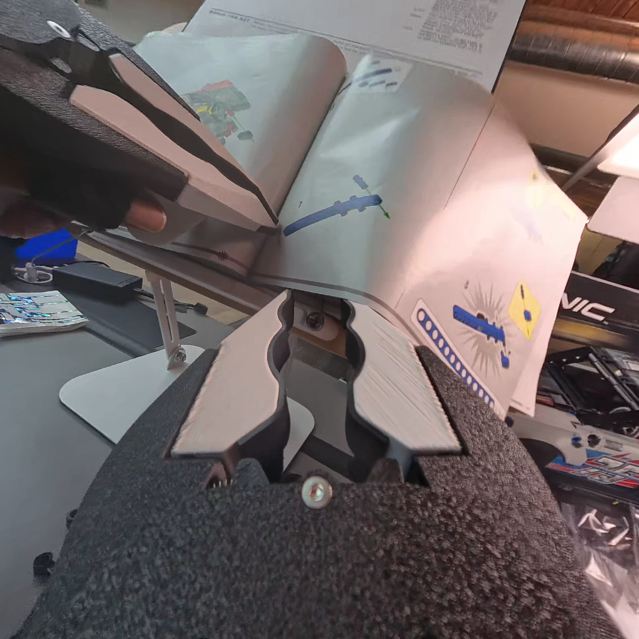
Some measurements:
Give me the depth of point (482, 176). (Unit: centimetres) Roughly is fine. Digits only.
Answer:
18
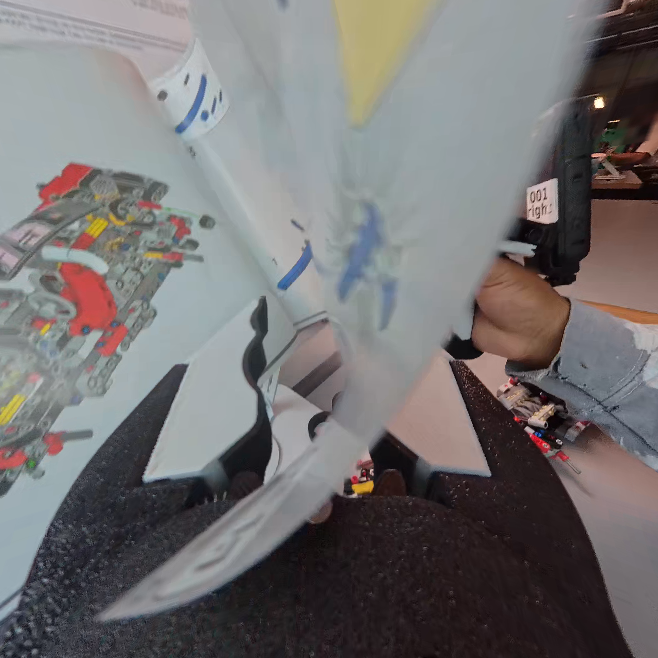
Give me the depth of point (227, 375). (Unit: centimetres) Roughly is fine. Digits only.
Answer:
9
